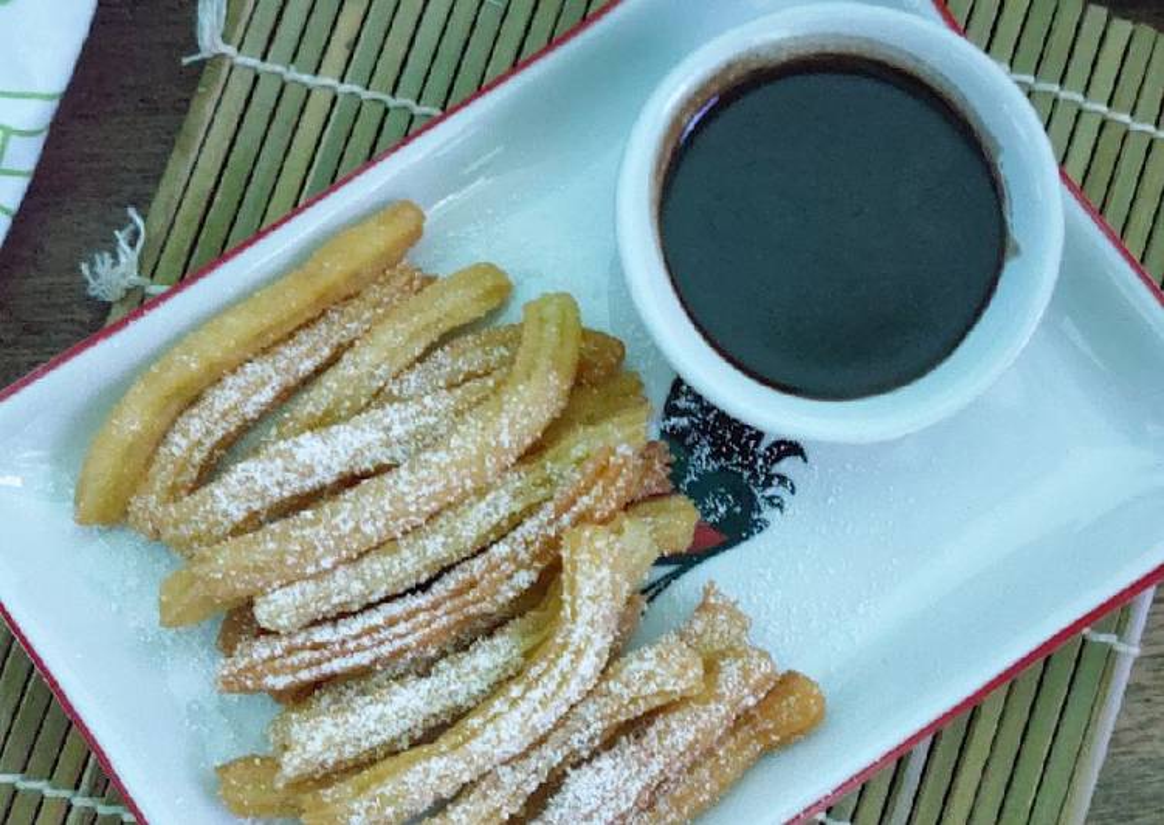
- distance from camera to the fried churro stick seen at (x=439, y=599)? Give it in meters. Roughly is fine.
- Somewhere near 0.48 meters.
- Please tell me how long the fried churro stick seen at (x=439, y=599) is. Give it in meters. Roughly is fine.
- It's about 0.10 meters long.
